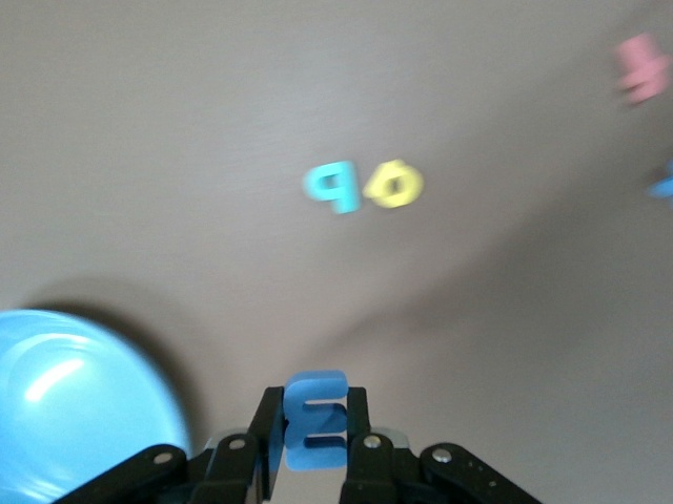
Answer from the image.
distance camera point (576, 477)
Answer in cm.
28.5
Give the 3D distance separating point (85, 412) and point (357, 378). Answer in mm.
213
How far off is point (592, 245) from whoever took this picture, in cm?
24.8
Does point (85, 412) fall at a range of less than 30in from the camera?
yep
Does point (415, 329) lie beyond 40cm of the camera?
nope
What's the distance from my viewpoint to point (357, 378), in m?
0.286
